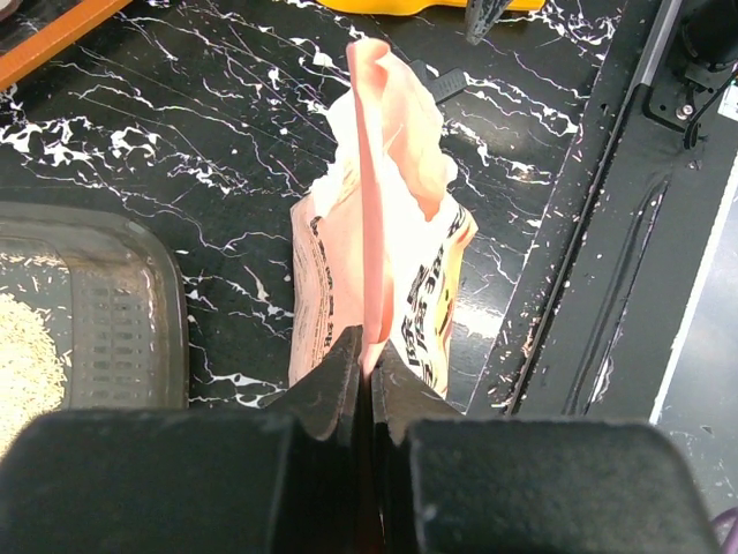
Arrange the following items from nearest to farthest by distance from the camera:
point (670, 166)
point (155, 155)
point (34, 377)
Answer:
point (34, 377), point (155, 155), point (670, 166)

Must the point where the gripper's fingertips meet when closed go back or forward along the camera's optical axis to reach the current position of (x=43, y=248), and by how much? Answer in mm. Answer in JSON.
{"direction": "forward", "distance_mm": 148}

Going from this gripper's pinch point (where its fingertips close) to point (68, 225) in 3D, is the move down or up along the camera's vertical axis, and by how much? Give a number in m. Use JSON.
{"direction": "up", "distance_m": 0.057}

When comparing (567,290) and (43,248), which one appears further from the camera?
(567,290)

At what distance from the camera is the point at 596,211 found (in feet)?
1.429

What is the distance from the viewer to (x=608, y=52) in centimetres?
45.5

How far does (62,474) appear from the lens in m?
0.031

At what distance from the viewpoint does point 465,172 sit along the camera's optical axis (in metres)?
0.428

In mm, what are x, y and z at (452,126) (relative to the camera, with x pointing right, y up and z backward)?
(79, 149, -431)

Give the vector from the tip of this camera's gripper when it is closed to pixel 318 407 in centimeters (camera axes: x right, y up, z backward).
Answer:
(-0.8, -0.4, 6.7)

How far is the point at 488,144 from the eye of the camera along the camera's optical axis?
0.433m

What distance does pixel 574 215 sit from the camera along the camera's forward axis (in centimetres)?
44.0

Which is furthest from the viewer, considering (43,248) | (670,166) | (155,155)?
(670,166)

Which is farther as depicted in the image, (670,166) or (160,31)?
(670,166)

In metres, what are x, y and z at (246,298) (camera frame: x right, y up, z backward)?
(-0.110, -0.015, -0.399)

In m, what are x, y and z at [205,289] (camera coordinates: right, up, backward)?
(-0.146, -0.007, -0.396)

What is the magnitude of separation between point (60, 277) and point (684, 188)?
1.916 feet

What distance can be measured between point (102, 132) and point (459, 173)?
0.329m

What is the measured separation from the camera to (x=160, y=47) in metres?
0.414

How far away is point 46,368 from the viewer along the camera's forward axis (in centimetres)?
36.4

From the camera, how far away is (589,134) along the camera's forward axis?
44.8 centimetres

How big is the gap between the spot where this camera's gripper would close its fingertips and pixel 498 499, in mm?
119

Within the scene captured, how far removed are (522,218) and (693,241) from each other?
0.570 ft

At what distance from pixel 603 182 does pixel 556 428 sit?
472mm

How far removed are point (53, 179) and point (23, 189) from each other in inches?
1.04

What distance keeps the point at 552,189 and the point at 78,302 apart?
1.357ft

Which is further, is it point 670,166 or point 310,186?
point 670,166
